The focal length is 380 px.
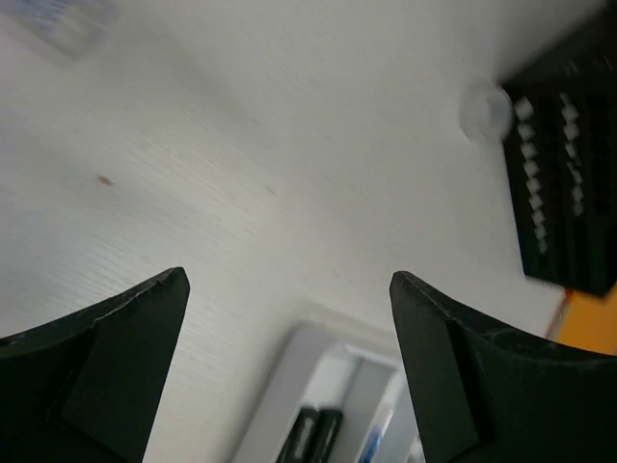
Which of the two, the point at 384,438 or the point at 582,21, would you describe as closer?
the point at 384,438

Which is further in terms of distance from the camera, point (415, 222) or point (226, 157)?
point (415, 222)

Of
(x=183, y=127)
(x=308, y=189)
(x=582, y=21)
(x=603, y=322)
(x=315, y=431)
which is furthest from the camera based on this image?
(x=603, y=322)

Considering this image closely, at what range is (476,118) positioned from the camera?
0.370m

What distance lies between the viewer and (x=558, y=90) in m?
0.326

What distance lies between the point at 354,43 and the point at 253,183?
12.9cm

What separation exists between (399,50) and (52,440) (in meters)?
0.322

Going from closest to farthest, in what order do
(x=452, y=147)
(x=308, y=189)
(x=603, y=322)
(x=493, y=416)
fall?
(x=493, y=416)
(x=308, y=189)
(x=452, y=147)
(x=603, y=322)

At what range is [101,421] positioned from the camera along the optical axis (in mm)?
88

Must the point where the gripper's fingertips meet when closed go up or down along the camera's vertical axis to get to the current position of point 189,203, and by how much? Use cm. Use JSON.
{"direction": "up", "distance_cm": 3.7}

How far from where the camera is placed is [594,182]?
35.4 centimetres

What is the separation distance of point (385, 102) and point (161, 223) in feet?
0.647

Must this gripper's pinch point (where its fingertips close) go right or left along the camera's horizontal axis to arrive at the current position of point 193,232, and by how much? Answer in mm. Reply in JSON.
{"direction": "left", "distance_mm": 65}

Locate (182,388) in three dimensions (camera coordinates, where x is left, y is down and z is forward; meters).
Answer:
(0.084, 0.108, 0.267)

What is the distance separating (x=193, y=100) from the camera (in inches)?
8.97

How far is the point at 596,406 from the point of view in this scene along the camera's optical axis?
0.050 m

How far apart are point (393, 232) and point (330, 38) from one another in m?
0.170

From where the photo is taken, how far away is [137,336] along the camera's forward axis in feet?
0.350

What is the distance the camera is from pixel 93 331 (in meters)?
0.085

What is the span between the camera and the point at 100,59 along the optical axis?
0.198 m

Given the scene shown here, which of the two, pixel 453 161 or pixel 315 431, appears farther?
pixel 453 161

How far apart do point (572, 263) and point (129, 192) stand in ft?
1.497

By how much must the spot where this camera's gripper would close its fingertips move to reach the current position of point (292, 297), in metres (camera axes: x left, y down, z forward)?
(0.002, 0.032, 0.150)

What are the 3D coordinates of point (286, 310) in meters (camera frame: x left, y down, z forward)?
(0.011, 0.059, 0.300)

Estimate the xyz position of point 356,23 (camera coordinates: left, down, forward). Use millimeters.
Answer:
(-40, -155, 275)

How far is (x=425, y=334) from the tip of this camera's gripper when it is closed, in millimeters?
60

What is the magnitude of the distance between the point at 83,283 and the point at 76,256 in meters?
0.017
